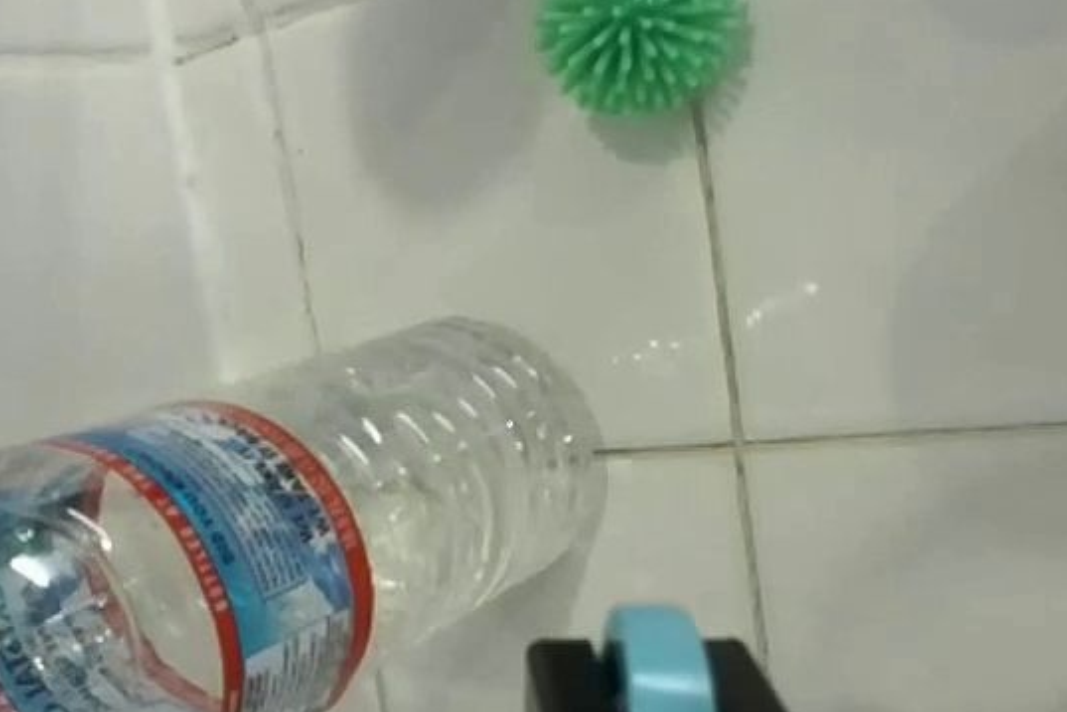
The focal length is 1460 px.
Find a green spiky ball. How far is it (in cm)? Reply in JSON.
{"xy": [638, 2], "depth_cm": 27.1}
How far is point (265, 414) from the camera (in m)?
0.270
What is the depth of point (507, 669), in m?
0.371
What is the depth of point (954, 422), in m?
0.288
